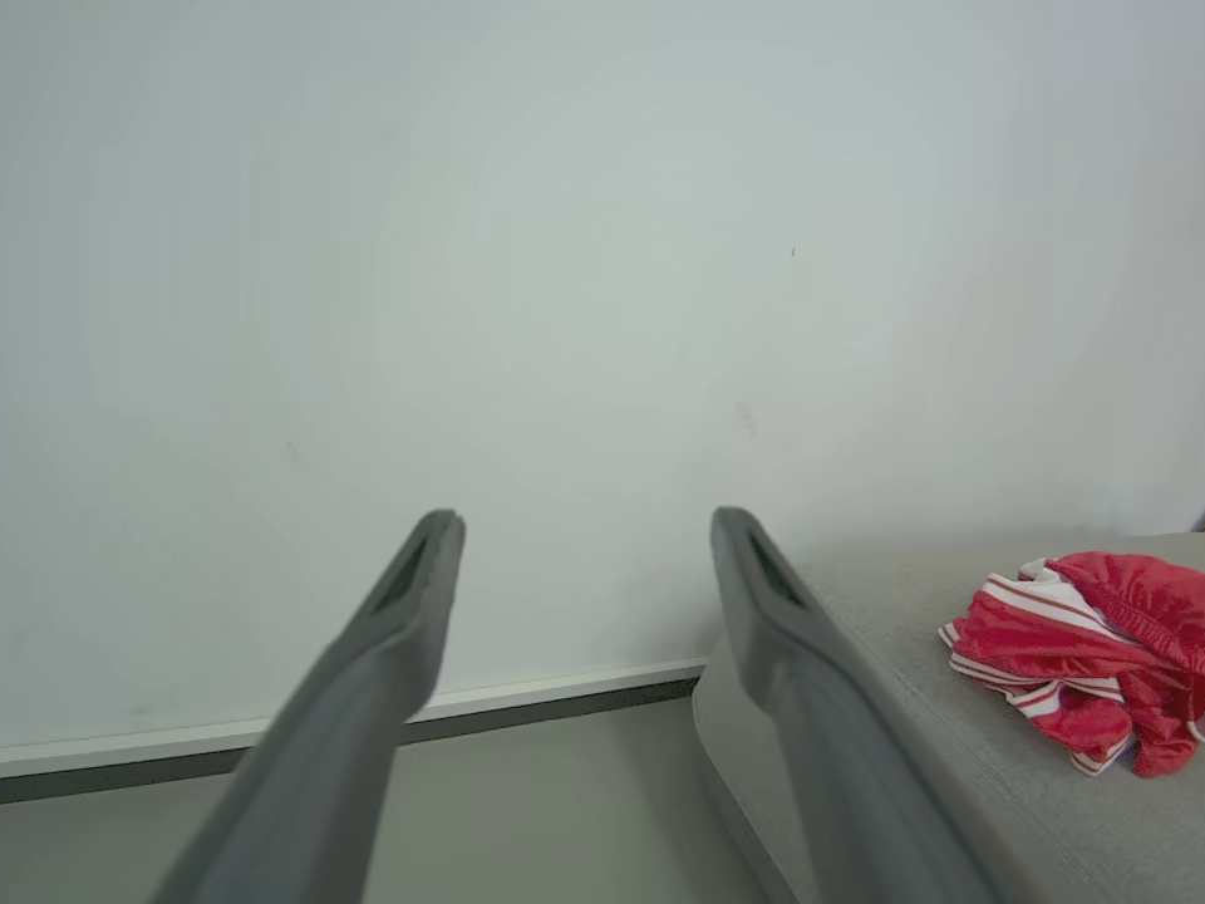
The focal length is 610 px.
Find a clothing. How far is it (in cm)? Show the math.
Pixel: (1092, 638)
Opposite edges: (1079, 554), (1103, 769)
Span in pixels = √((1103 - 1079)² + (769 - 554)²) = 216 px
Real span ≈ 15.6 cm
Depth = focal length · real span / span in pixels = 610 · 15.6 / 216 = 44.1 cm
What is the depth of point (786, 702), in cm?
7.6
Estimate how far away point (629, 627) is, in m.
0.77
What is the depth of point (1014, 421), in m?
0.84
